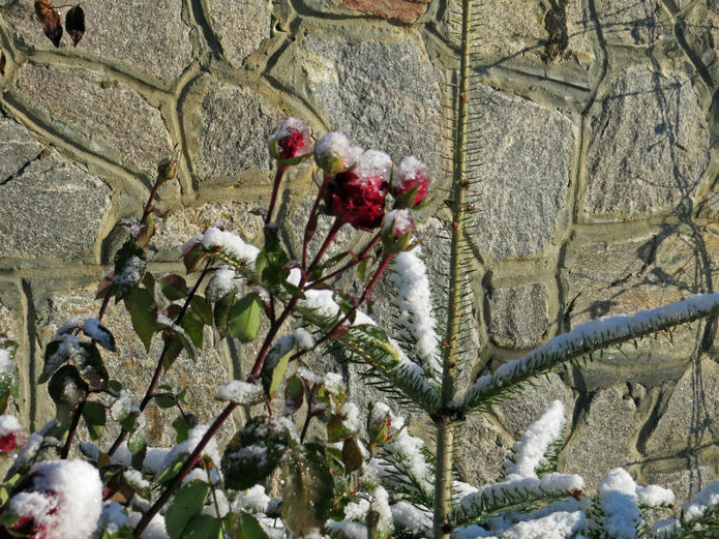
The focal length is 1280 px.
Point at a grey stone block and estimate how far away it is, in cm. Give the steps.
Location: (519, 174)
Endpoints: (517, 257), (519, 97)
Apparent size = sqrt((519 - 517)^2 + (257 - 97)^2) = 160 px
Actual size ≈ 24.5 cm
Depth = focal length * actual size / apparent size = 1280 * 24.5 / 160 = 196.0 cm
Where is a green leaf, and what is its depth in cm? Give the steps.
Location: (306, 489)
Endpoints: (303, 535), (307, 444)
Apparent size = sqrt((307 - 303)^2 + (535 - 444)^2) = 91 px
Actual size ≈ 6.4 cm
Depth = focal length * actual size / apparent size = 1280 * 6.4 / 91 = 90.0 cm
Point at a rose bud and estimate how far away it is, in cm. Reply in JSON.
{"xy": [53, 513], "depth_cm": 80.7}
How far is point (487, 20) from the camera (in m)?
1.917
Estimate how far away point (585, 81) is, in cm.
200.1
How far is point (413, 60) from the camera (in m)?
1.874
